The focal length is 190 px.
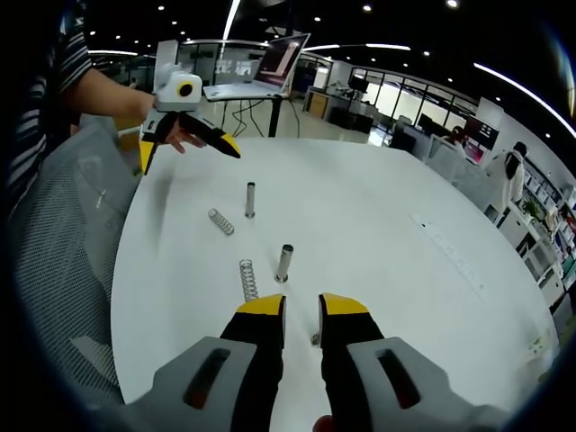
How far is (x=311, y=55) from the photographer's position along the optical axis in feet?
14.444

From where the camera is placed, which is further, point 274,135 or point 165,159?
point 274,135

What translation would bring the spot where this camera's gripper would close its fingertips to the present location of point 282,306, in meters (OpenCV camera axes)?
(-0.011, -0.013, -0.034)

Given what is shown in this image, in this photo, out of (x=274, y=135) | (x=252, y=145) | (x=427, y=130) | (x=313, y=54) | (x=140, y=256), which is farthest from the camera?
(x=313, y=54)

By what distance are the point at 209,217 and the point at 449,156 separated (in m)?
1.179

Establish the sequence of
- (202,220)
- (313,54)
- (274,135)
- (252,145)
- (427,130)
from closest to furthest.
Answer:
(202,220)
(252,145)
(274,135)
(427,130)
(313,54)

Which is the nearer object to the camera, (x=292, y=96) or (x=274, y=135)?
(x=274, y=135)

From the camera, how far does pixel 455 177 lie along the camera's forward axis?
755mm

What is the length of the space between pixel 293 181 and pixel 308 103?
16.796 feet

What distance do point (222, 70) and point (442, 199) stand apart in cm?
548.9

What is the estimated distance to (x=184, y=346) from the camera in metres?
0.131

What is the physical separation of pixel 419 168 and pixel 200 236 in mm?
942

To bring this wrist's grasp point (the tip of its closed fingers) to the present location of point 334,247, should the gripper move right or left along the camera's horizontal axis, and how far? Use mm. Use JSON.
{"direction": "right", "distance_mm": 55}

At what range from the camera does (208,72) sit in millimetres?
3622

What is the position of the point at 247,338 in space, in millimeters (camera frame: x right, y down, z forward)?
(-19, 50, 63)

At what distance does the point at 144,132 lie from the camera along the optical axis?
0.192m

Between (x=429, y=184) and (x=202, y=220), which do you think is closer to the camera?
(x=202, y=220)

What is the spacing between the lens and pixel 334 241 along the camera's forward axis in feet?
0.950

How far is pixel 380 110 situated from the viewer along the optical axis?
4.788 meters

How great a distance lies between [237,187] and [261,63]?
715 mm

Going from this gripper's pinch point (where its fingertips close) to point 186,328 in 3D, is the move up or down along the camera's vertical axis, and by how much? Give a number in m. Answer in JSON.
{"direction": "down", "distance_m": 0.056}

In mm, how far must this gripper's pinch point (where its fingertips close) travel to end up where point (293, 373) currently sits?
92

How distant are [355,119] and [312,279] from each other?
5.268m

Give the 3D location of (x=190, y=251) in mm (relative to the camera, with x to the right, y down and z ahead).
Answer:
(-139, 50, 223)

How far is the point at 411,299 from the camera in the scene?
221mm

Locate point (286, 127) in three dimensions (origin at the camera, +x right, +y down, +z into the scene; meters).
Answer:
(-0.165, -1.659, 3.399)

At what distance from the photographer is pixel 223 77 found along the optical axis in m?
3.857
